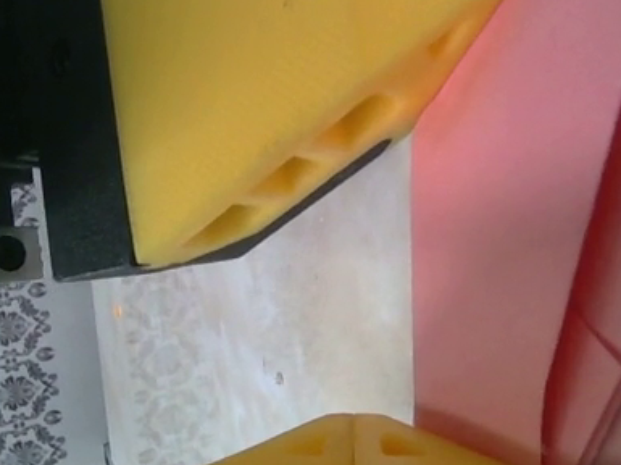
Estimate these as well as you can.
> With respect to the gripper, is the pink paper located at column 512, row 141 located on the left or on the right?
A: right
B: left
A
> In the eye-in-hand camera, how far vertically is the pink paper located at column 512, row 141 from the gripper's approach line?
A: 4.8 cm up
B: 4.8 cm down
A
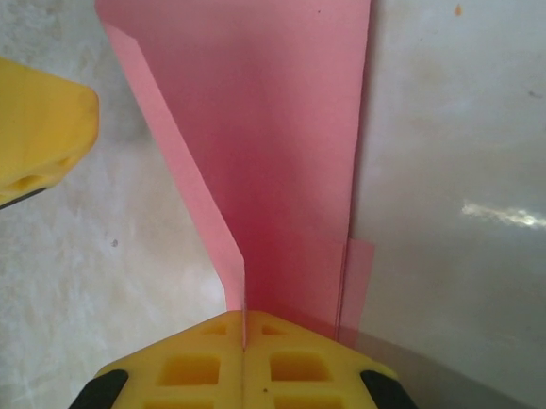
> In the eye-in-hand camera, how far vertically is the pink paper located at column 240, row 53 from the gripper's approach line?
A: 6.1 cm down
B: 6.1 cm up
B
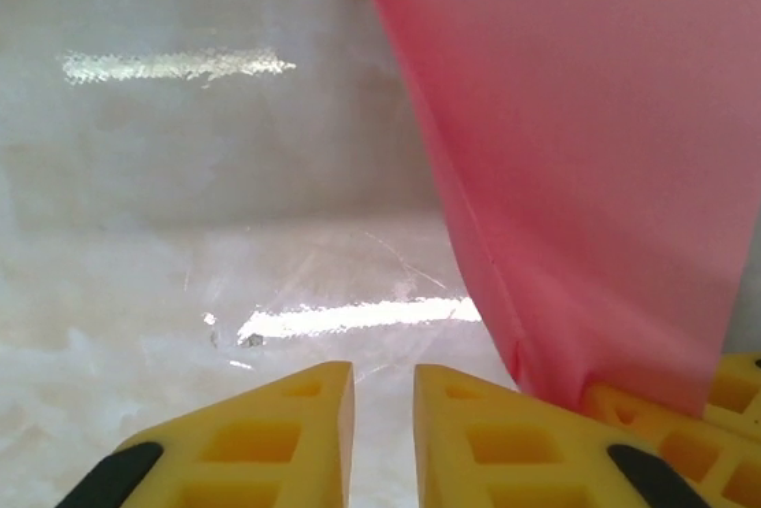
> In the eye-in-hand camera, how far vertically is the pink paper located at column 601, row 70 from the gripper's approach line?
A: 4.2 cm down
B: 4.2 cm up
B
